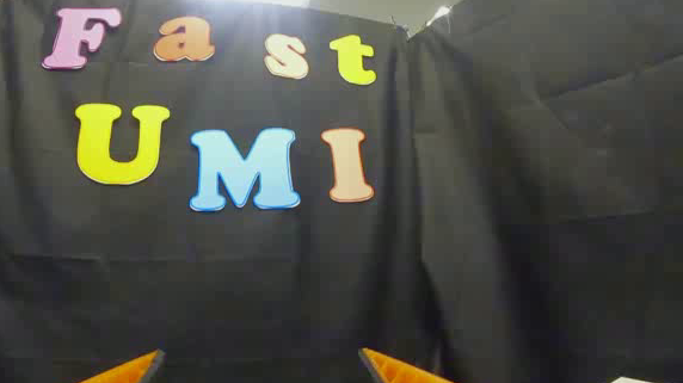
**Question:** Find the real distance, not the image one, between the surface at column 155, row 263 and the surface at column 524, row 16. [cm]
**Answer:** 155.7 centimetres

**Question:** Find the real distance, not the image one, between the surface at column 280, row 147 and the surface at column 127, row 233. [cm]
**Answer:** 64.3 centimetres

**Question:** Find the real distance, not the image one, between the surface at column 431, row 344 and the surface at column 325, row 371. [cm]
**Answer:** 37.8 centimetres

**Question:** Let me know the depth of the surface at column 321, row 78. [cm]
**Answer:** 157.5 centimetres

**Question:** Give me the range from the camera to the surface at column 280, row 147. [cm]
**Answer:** 140.8 centimetres

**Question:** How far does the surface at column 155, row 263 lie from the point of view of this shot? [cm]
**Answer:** 111.6 centimetres

